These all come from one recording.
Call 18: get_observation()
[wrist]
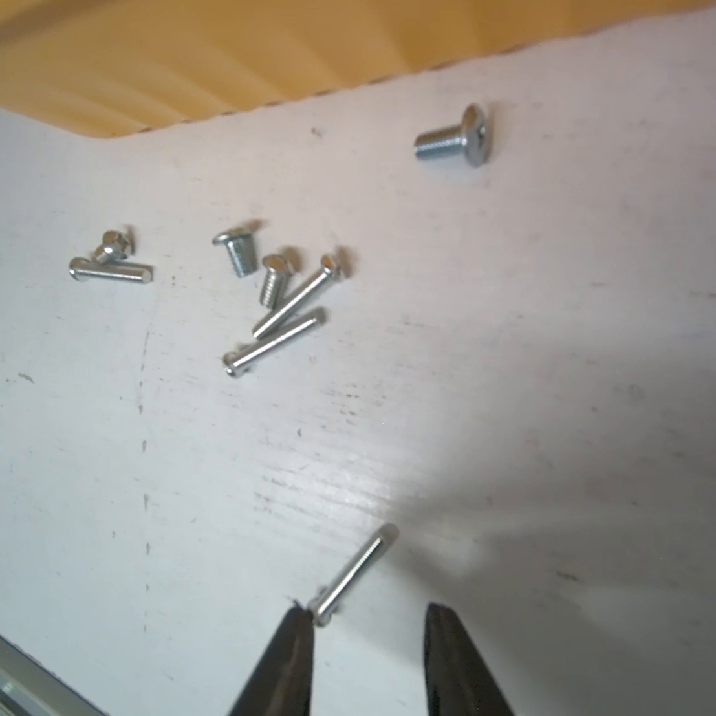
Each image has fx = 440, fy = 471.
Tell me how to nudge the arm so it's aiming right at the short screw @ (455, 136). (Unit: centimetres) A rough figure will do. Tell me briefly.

Roughly 2 centimeters right and 9 centimeters up.

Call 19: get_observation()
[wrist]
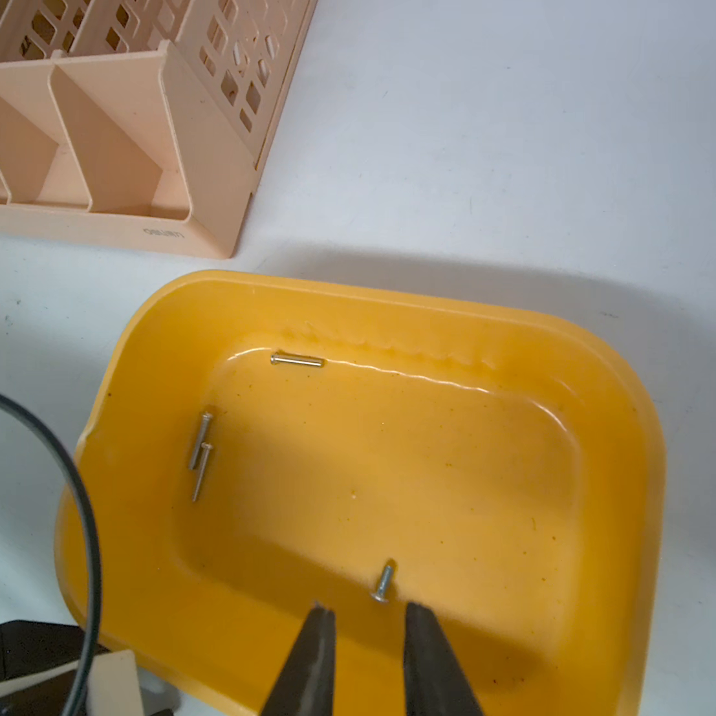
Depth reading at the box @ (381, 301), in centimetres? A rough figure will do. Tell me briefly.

19 centimeters, roughly.

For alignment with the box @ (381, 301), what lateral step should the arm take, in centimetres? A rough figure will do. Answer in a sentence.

My estimate is 1 centimeter right.

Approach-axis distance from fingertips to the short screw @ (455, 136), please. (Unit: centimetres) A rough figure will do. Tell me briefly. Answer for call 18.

5 centimeters in the pointing direction.

